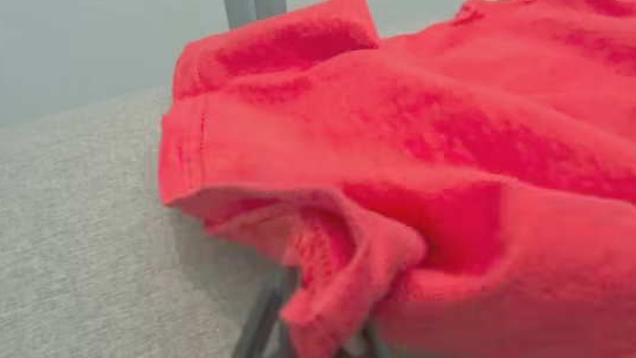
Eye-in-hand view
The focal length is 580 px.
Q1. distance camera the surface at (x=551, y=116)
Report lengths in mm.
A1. 195 millimeters

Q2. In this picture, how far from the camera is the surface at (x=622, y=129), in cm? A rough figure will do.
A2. 22 centimeters

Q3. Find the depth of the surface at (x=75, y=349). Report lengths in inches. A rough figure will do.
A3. 6 inches

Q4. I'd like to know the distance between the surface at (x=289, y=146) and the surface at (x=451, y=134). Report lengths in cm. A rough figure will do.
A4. 6 centimeters

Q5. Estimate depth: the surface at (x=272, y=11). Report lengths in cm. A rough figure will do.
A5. 65 centimeters

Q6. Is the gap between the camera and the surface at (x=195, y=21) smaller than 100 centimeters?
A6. yep

